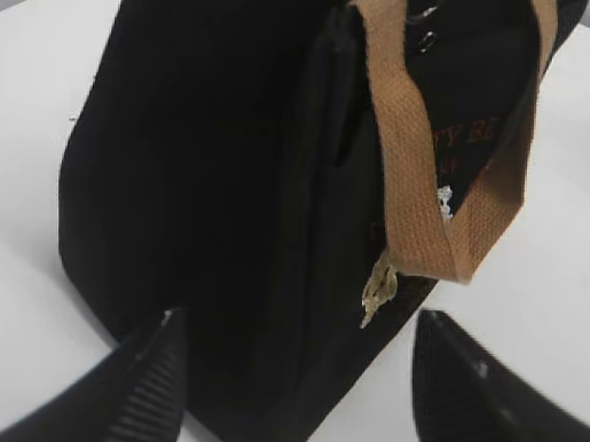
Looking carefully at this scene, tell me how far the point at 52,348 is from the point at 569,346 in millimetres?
222

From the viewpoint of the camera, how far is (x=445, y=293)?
0.262 m

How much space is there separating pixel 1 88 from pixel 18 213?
8.0cm

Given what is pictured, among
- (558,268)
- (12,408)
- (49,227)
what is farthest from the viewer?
(558,268)

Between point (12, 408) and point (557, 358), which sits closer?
point (12, 408)

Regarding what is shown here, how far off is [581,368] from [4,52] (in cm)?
32.2

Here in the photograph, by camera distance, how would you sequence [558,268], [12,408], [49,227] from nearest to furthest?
[12,408] < [49,227] < [558,268]

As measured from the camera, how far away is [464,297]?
26.4 centimetres

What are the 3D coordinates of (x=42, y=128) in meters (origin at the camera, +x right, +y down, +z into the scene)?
(-0.120, -0.044, 0.268)

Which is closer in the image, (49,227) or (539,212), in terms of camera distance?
(49,227)

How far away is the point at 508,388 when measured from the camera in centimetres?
8.4

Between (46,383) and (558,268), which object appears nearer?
(46,383)

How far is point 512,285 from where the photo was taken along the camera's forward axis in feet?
0.907

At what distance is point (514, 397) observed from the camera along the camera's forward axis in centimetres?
8.2

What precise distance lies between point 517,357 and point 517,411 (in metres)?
0.189

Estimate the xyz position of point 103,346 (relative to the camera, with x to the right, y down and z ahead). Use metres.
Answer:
(-0.071, 0.047, 0.212)

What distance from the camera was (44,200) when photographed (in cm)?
24.3

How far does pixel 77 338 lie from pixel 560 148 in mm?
301

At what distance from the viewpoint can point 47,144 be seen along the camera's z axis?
263 millimetres

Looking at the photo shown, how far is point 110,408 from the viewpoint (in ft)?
0.260

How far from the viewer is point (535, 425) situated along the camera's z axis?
76 millimetres

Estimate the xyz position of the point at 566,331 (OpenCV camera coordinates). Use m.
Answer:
(0.128, 0.052, 0.269)

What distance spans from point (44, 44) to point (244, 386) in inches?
8.89
